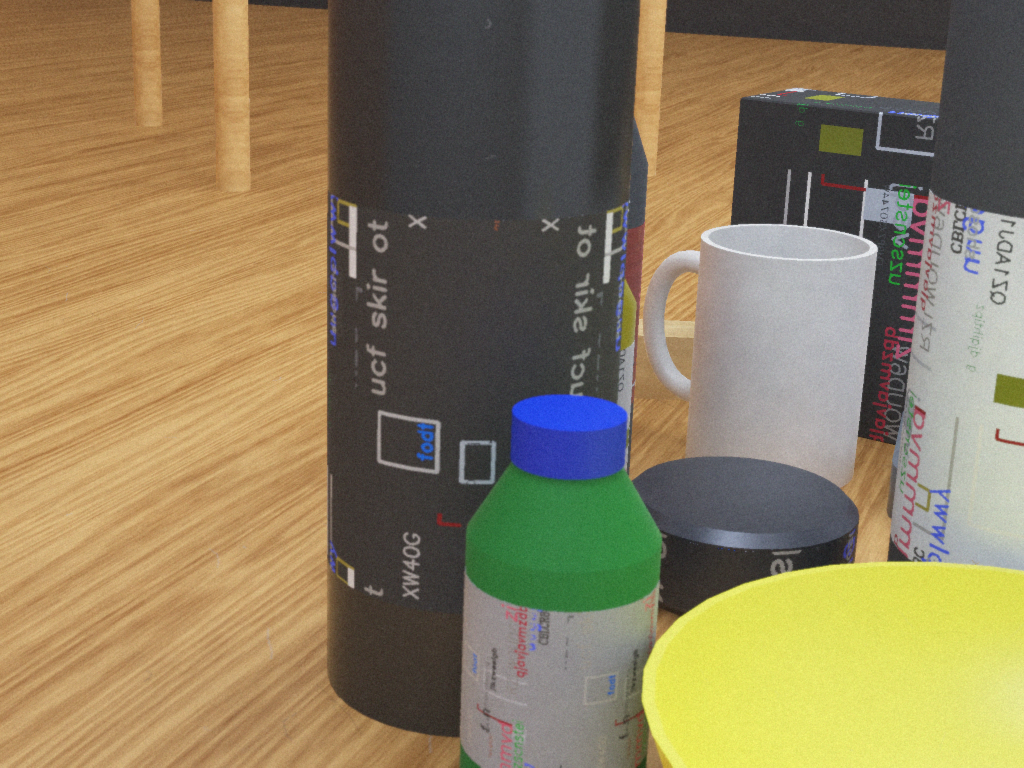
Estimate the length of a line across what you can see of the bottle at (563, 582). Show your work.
Actual span ≈ 5.0 cm
Endpoints: (465, 579), (658, 585)
Span in the image = √((658 - 465)² + (585 - 579)²) = 193 px
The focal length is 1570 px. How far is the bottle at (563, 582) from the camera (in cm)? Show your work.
Distance = focal length × actual span / span in the image = 1570 × 5.0 / 193 = 40.7 cm
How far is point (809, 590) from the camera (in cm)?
45.6
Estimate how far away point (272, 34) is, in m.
2.73
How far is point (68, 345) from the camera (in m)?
0.84
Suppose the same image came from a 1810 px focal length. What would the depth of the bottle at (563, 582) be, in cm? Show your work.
Distance = focal length × actual span / span in the image = 1810 × 5.0 / 193 = 46.9 cm
